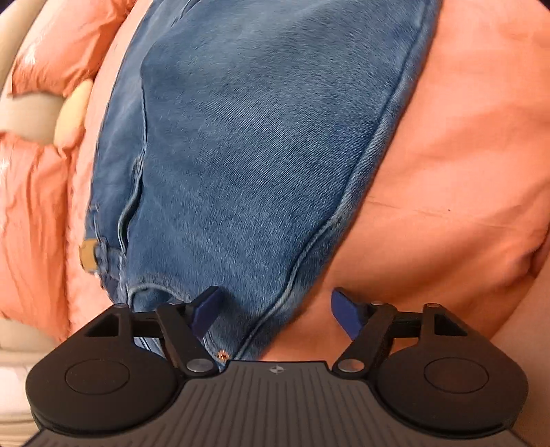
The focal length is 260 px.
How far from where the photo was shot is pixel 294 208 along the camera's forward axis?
13.2 cm

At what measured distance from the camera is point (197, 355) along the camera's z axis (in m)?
0.065

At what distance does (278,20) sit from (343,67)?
0.063 m

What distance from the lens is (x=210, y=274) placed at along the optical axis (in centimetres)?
16.4

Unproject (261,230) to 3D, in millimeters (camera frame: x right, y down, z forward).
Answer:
(-8, 1, 142)

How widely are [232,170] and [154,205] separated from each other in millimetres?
96

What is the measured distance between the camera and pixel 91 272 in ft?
1.024

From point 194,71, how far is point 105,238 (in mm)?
241

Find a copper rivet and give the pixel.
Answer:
(222, 355)

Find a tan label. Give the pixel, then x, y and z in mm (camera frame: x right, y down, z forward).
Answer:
[87, 256], at (-281, 42, 307)

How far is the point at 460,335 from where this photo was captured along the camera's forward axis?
0.067m

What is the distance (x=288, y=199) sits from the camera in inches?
5.26

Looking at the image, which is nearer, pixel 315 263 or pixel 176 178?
pixel 315 263

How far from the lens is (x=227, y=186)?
0.154 m

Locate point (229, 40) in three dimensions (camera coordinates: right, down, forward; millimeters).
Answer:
(-34, -136, 147)

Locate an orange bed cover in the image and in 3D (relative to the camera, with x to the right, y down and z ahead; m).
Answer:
[447,179], at (0.082, -0.024, 0.102)

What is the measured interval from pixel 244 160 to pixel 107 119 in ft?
1.166

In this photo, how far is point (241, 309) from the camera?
0.496ft

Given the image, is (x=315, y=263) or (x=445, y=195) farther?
(x=315, y=263)

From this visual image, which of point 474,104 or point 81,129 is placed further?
point 81,129
